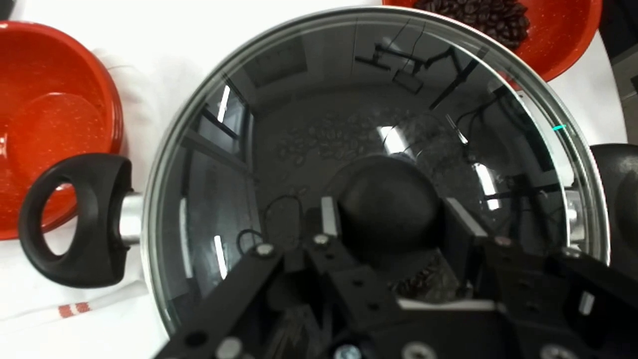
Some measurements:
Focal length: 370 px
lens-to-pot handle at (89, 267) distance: 23cm
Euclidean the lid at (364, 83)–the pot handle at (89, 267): 20cm
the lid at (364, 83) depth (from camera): 23cm
